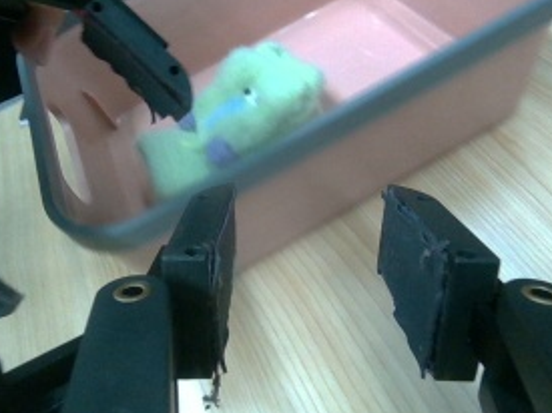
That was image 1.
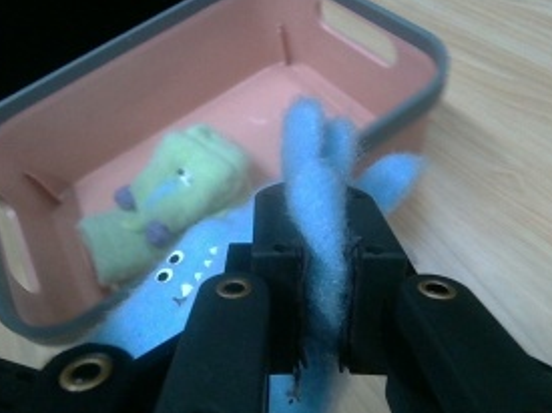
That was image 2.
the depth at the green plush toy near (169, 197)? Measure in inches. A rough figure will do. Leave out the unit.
11
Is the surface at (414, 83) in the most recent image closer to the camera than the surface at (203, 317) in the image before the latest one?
nope
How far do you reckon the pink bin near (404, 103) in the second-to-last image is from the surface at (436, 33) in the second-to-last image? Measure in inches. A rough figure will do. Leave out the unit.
6
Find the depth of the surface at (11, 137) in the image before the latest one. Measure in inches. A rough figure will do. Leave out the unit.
14
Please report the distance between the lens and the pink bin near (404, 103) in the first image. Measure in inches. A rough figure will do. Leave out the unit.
7
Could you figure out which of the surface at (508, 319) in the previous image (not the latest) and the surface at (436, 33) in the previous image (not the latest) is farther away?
surface at (436, 33) in the previous image (not the latest)
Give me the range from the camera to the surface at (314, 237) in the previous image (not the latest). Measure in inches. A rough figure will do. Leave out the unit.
10
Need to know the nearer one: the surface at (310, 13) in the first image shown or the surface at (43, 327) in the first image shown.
surface at (43, 327) in the first image shown
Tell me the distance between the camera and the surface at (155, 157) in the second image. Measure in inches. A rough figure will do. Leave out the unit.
11
